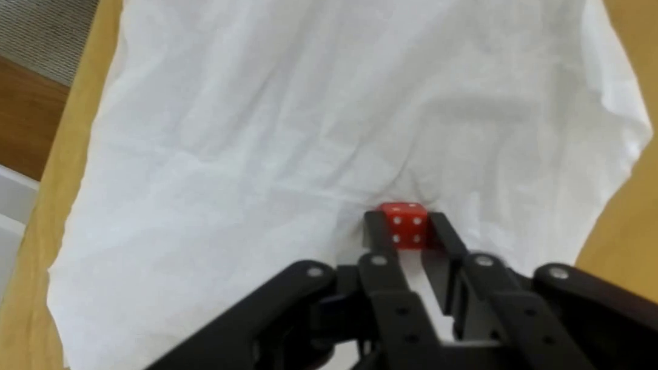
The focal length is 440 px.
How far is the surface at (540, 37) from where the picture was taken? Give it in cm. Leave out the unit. 16.0
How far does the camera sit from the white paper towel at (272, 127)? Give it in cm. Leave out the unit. 16.6
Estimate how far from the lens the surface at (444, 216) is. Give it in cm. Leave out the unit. 16.2
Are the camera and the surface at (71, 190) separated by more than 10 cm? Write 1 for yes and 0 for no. 1
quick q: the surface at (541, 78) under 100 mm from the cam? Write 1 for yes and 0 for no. 0
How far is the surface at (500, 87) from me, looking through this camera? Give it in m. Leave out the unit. 0.163
